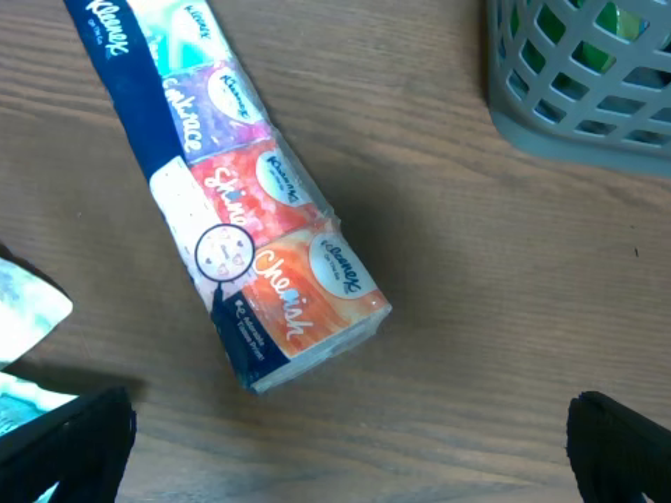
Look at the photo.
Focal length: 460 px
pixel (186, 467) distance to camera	224mm
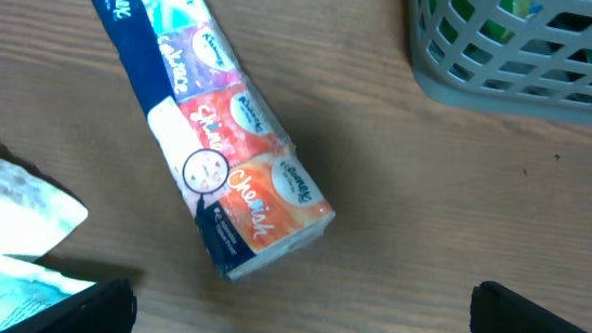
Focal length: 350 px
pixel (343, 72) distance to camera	313mm
